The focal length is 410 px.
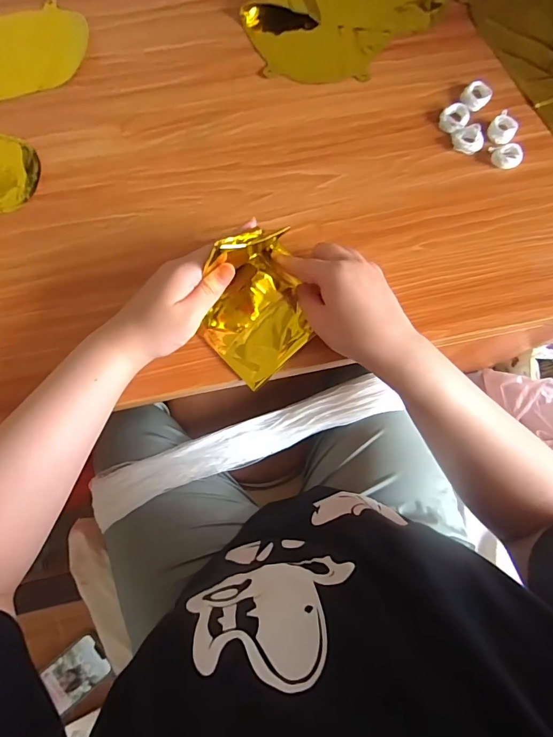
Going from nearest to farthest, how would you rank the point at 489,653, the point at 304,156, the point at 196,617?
1. the point at 489,653
2. the point at 196,617
3. the point at 304,156

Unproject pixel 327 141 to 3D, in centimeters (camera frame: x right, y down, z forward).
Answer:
(5.5, -24.6, 44.5)

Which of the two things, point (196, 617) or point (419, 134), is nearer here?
point (196, 617)

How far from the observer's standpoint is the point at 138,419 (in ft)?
2.010

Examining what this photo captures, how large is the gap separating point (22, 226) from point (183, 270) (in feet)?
0.681

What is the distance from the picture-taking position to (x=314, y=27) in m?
0.481

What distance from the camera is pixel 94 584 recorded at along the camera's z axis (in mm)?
620

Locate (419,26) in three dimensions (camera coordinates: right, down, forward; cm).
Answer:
(16.7, -40.1, 48.2)

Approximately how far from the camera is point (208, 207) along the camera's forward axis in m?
0.435

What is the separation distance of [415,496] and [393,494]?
3.0 cm

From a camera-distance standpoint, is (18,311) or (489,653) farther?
(18,311)

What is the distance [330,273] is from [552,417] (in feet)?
2.461

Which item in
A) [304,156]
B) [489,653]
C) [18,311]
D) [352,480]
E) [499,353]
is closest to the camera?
[489,653]

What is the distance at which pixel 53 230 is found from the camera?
1.362 ft

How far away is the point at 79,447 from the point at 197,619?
0.549 feet

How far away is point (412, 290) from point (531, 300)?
12.0 centimetres

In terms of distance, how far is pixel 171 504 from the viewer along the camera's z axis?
1.753 ft

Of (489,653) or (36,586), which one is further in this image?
(36,586)

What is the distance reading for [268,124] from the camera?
45.1cm

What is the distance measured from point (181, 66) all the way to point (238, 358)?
35.5 cm

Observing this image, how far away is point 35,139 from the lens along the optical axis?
0.438 m

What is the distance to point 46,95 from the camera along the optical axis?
1.509 feet

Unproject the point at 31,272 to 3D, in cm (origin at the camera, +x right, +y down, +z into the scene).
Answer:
(-24.3, -9.5, 40.8)
